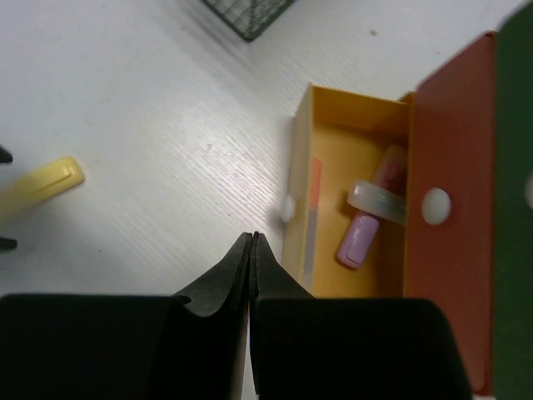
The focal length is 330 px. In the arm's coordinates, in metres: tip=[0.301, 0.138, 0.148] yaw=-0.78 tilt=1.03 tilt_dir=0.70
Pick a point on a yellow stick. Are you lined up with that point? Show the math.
Yellow stick: at (42, 185)
Where the gripper would land if lowered straight down: (236, 245)
Error right in the picture ≈ -0.153 m
Error up in the picture ≈ 0.045 m
Picture right, in the arm's axes = (cos(yaw), sin(yaw)) = (cos(-0.78), sin(-0.78)) = (0.711, -0.703)
Picture up, in the arm's axes = (-sin(yaw), cos(yaw)) = (0.703, 0.711)
Move = error right * picture right + error up * picture up = -0.153 * (0.711, -0.703) + 0.045 * (0.703, 0.711) = (-0.077, 0.140) m
Goal = tip + move = (0.301, 0.138) + (-0.077, 0.140) = (0.224, 0.278) m
Length of the move = sqrt((-0.077)^2 + 0.140^2) = 0.160 m
Lined up (within 0.02 m)? 0.160 >= 0.02, so no
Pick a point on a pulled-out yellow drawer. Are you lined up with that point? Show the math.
Pulled-out yellow drawer: at (333, 158)
Where the gripper would land if lowered straight down: (236, 245)
Error right in the picture ≈ 0.088 m
Error up in the picture ≈ 0.080 m
Picture right, in the arm's axes = (cos(yaw), sin(yaw)) = (cos(-0.78), sin(-0.78)) = (0.711, -0.703)
Picture up, in the arm's axes = (-sin(yaw), cos(yaw)) = (0.703, 0.711)
Move = error right * picture right + error up * picture up = 0.088 * (0.711, -0.703) + 0.080 * (0.703, 0.711) = (0.119, -0.005) m
Goal = tip + move = (0.301, 0.138) + (0.119, -0.005) = (0.420, 0.133) m
Length of the move = sqrt(0.119^2 + (-0.005)^2) = 0.119 m
Lined up (within 0.02 m)? 0.119 >= 0.02, so no
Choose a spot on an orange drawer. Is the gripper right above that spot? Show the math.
Orange drawer: at (445, 250)
Where the gripper would land if lowered straight down: (236, 245)
Error right in the picture ≈ 0.112 m
Error up in the picture ≈ -0.004 m
Picture right, in the arm's axes = (cos(yaw), sin(yaw)) = (cos(-0.78), sin(-0.78)) = (0.711, -0.703)
Picture up, in the arm's axes = (-sin(yaw), cos(yaw)) = (0.703, 0.711)
Move = error right * picture right + error up * picture up = 0.112 * (0.711, -0.703) + (-0.004) * (0.703, 0.711) = (0.077, -0.082) m
Goal = tip + move = (0.301, 0.138) + (0.077, -0.082) = (0.378, 0.056) m
Length of the move = sqrt(0.077^2 + (-0.082)^2) = 0.112 m
Lined up (within 0.02 m)? 0.112 >= 0.02, so no
